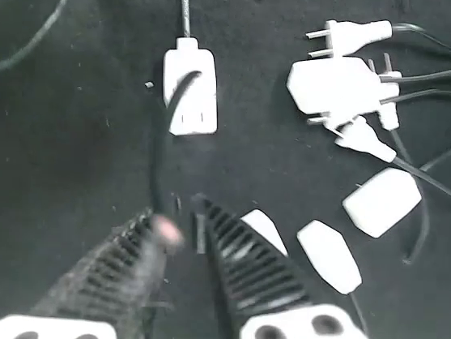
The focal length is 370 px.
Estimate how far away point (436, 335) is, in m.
0.34
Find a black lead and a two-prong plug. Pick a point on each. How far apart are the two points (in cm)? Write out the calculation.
Black lead: pixel (159, 148), depth ≈ 24.1 cm
Two-prong plug: pixel (346, 30), depth ≈ 23.6 cm
Gap in the image plane ≈ 14.2 cm
Depth gap = 24.1 - 23.6 = 0.5 cm
Distance = √(gap in the image plane² + depth gap²) = √(14.2² + 0.5²) = 14.2 cm
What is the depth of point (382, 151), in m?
0.26
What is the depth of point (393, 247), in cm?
30.2
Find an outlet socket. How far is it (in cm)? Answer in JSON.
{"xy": [191, 91], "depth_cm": 22.0}
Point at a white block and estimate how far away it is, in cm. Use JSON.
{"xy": [338, 86], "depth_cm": 22.8}
